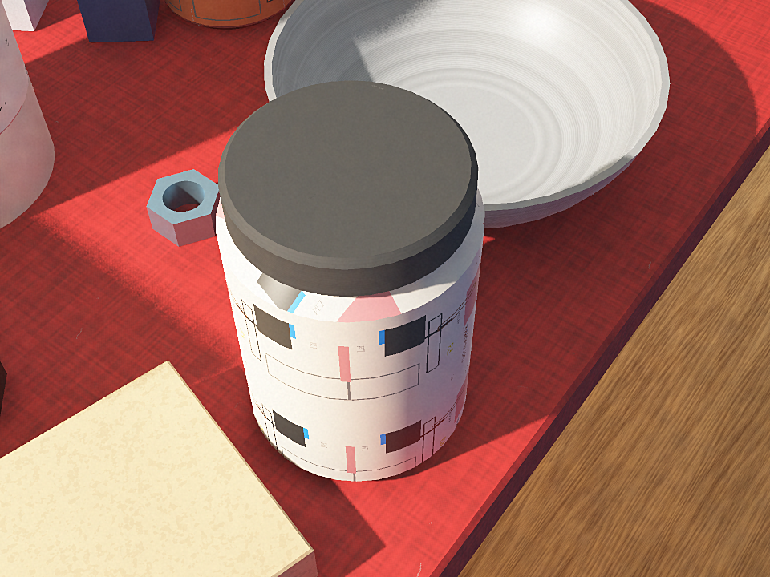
Work out how far the jar near (352, 273) is from the nut near (180, 195). Use millimetres. No need to be exact. Tell me briefly. Answer: ~179 mm
How far away does the bowl near (499, 82) sit from the point where this was shot in millimetres? No need to be exact. Tell me briefly. Answer: Roughly 453 mm.
distance from camera to the jar near (352, 273) in millimetres? No need to be exact. Tell me briefly. Answer: Depth: 252 mm.
whether the surface at (665, 357) is farther from the viewer than the nut near (180, 195) Answer: yes
If I'm looking through this camera, how far away is the surface at (401, 100) in millimetres? No need to be exact. Answer in a sentence. Answer: It's 284 mm away.
From where this photo was taken, how far away is the surface at (589, 38) in millimetres? No need to be exact. Tell me briefly. Answer: Roughly 438 mm from the viewpoint.
Depth reading at the surface at (595, 393) in millimetres? No need to be exact. Tell me briefly. Answer: 1248 mm or so.
